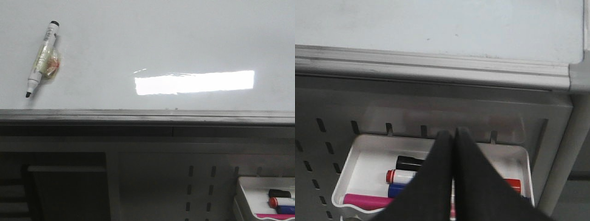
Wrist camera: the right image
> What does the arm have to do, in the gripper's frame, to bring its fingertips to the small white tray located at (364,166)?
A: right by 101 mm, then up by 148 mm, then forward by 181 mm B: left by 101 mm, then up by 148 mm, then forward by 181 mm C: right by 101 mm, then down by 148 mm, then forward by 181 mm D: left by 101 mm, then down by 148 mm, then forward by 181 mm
D
